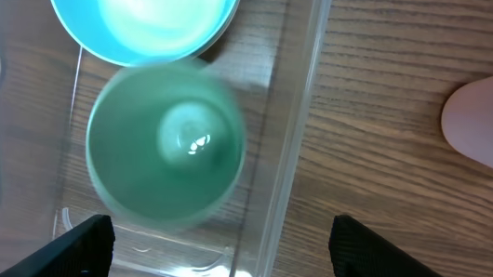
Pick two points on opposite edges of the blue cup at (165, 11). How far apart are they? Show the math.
Physical span ≈ 10.9 cm
Endpoints: (55, 11), (234, 11)
Span in the image = 234 - 55 = 179 px
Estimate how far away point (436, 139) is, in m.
0.23
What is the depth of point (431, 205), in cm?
23.0
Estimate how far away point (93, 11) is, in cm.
21.0
